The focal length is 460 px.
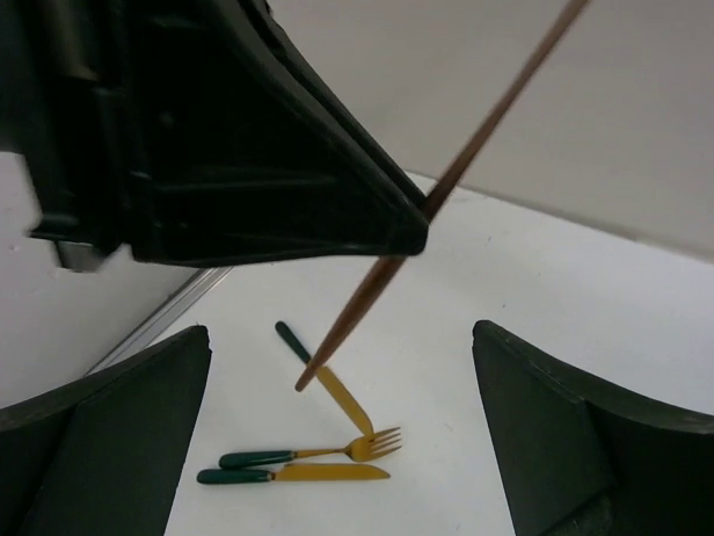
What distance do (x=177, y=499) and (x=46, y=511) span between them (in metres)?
0.441

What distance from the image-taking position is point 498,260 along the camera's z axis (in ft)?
1.686

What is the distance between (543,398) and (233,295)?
22.56 inches

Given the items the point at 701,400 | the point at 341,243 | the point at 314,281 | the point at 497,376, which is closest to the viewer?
the point at 497,376

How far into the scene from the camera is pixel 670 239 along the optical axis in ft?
1.453

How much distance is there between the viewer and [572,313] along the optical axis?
439 millimetres

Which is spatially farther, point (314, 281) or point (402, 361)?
point (314, 281)

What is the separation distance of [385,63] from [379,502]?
0.476 meters

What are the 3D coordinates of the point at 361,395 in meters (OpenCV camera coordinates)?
(0.004, 0.127, 0.458)

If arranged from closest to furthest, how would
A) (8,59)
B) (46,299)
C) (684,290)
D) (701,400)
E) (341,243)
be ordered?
(8,59)
(341,243)
(701,400)
(684,290)
(46,299)

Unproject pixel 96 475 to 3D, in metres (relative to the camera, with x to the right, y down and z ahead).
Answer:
(-0.048, 0.038, 0.084)

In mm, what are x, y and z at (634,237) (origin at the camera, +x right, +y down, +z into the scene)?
(289, -32, 473)

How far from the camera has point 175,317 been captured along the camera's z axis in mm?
647

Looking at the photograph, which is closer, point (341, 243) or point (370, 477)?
point (341, 243)

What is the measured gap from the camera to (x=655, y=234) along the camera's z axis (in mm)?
453

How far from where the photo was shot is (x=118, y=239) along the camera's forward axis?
0.124m

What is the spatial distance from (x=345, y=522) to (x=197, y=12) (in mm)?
389

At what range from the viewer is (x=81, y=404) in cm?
8.3

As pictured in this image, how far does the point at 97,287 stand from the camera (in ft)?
2.209

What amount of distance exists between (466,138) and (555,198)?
4.92 inches

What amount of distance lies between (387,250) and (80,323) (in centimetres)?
68.2

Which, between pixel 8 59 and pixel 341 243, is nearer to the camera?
pixel 8 59

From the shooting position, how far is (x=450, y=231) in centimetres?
57.0
